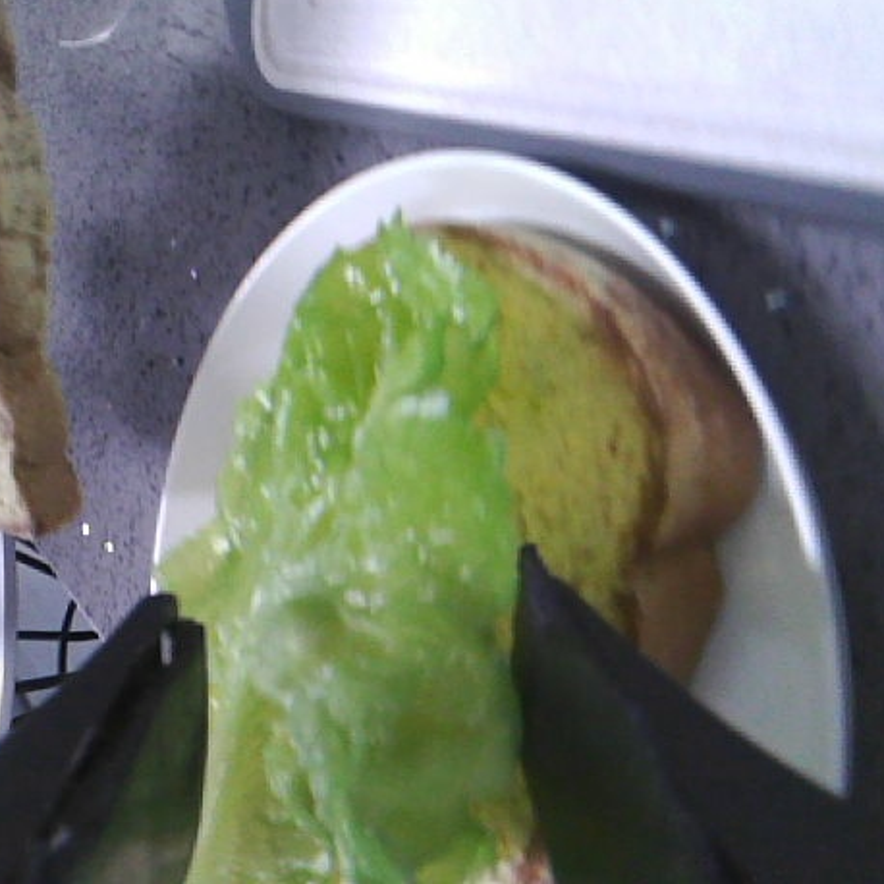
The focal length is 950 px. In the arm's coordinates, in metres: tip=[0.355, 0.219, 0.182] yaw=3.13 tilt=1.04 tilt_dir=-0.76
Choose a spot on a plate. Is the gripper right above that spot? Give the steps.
Plate: pixel (774, 670)
Where the gripper would land: (394, 659)
Offset right in the image: about 0.020 m
Offset up in the image: about -0.002 m
Image right, in the arm's axes = (cos(yaw), sin(yaw)) = (cos(3.13), sin(3.13)) = (-1.000, 0.012)
Image up, in the arm's axes = (-sin(yaw), cos(yaw)) = (-0.012, -1.000)
Move = offset right * image right + offset up * image up = 0.020 * (-1.000, 0.012) + (-0.002) * (-0.012, -1.000) = (-0.020, 0.002) m
Goal = tip + move = (0.355, 0.219) + (-0.020, 0.002) = (0.335, 0.221) m
Length of the move = sqrt((-0.020)^2 + 0.002^2) = 0.02010 m
Lined up (within 0.02 m)? 0.02010 >= 0.02, so no
